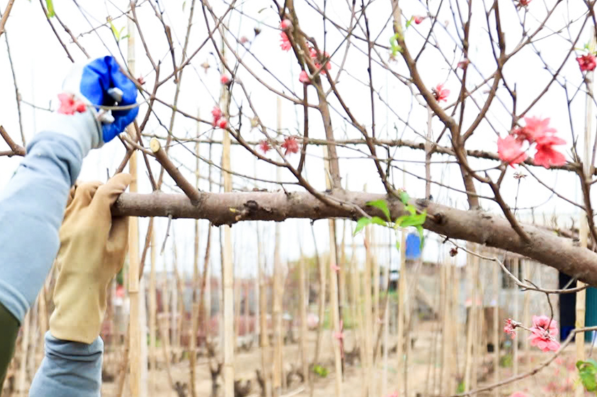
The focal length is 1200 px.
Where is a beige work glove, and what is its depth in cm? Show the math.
Position in the image: (87, 259)
Edges: (71, 340), (111, 177)
Size in the image = √((111 - 71)² + (340 - 177)²) = 168 px
Real size ≈ 22.2 cm
Distance from the camera = focal length × real size / size in the image = 1200 × 22.2 / 168 = 158.6 cm
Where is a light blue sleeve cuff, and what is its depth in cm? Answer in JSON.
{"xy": [22, 224], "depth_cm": 132.3}
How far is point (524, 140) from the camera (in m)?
1.542
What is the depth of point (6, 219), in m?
1.319
